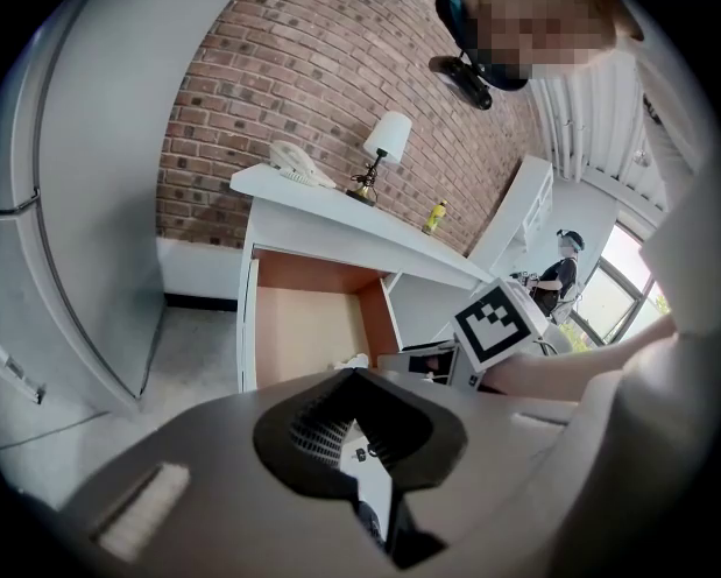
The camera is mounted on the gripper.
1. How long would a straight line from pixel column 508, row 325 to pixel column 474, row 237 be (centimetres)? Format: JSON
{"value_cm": 182.1}
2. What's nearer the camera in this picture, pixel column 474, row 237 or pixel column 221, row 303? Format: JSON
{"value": "pixel column 221, row 303"}
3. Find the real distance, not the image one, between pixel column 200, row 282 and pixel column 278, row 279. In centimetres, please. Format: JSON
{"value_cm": 67.1}
